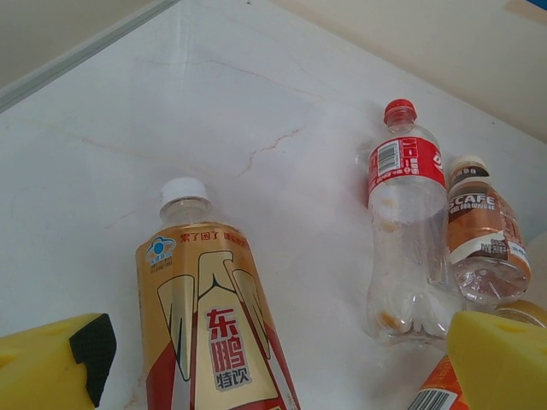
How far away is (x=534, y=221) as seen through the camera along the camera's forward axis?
363mm

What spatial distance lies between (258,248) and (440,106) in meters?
0.345

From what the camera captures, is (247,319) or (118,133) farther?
(118,133)

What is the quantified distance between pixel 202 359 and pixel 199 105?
0.787 feet

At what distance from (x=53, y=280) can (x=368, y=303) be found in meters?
0.200

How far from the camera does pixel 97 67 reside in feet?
1.002

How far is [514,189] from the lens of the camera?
0.387 meters

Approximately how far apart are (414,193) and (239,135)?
0.158 m

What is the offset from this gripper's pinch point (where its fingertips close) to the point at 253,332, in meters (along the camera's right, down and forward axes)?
(-0.011, 0.024, 0.060)

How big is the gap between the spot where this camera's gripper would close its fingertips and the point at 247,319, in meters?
0.066

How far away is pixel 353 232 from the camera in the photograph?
11.18 inches

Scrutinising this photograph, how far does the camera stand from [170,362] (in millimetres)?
140

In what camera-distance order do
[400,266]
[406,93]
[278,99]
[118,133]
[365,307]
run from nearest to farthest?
[400,266] → [365,307] → [118,133] → [278,99] → [406,93]

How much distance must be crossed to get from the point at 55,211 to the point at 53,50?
213 millimetres

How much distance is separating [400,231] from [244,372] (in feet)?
0.510

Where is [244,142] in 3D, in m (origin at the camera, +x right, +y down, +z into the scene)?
(-0.027, -0.057, 0.306)

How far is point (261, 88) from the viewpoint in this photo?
1.169 ft

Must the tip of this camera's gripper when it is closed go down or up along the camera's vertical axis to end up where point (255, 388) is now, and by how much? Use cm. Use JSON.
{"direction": "down", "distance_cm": 4.2}

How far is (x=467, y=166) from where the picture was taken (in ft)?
1.101

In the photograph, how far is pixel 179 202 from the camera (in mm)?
205

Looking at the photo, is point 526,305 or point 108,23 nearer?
point 526,305

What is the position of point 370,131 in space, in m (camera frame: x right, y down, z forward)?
(0.106, -0.081, 0.369)

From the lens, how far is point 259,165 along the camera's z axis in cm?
29.6

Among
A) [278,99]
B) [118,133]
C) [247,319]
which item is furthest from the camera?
[278,99]

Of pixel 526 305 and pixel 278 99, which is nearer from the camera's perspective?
pixel 526 305

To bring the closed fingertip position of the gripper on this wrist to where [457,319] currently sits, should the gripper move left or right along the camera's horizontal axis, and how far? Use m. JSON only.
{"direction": "right", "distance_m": 0.048}

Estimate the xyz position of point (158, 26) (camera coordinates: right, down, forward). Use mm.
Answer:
(-127, -197, 367)
